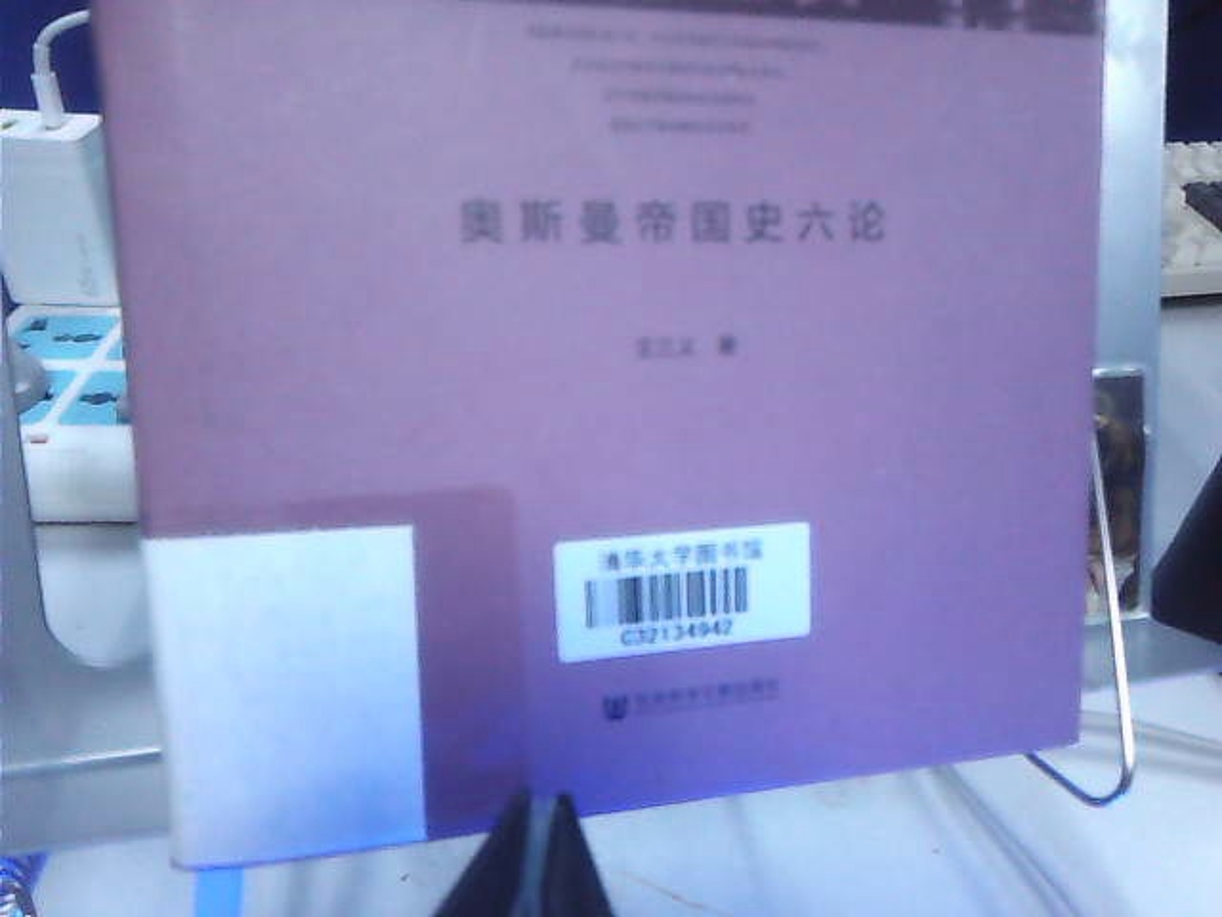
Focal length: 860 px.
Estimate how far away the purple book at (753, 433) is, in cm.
13.2
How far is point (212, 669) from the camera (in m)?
0.12
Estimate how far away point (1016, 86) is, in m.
0.14
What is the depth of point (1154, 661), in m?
0.29
